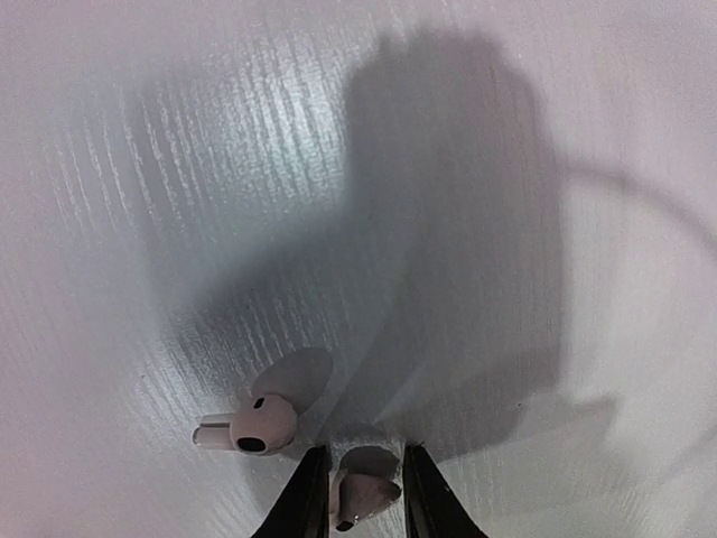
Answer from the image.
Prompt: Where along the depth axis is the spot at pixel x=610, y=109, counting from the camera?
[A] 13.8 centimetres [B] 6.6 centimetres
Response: [B] 6.6 centimetres

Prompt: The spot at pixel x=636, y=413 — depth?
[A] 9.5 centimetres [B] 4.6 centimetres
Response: [A] 9.5 centimetres

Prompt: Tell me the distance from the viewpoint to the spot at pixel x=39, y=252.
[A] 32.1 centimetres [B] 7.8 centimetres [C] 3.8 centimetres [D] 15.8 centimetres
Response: [B] 7.8 centimetres

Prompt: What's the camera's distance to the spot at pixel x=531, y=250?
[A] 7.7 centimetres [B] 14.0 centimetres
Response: [A] 7.7 centimetres

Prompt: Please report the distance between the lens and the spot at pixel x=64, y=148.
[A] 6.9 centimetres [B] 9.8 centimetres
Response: [A] 6.9 centimetres

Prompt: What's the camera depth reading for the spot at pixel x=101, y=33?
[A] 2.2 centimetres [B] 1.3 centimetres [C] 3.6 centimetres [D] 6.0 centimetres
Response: [D] 6.0 centimetres

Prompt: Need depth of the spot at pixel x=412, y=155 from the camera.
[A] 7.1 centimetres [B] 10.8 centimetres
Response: [A] 7.1 centimetres

